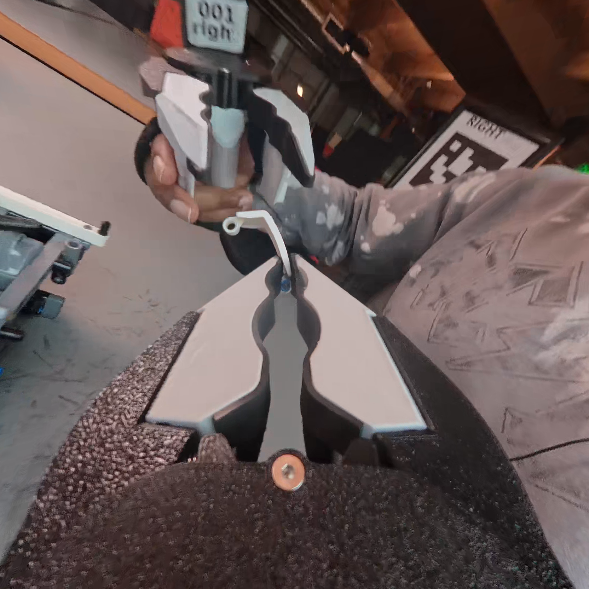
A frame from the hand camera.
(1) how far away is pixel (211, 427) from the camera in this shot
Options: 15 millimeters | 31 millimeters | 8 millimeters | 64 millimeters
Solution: 64 millimeters
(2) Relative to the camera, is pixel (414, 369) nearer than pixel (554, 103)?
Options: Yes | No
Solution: Yes
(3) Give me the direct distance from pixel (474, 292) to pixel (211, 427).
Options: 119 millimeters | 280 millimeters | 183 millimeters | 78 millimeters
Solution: 280 millimeters
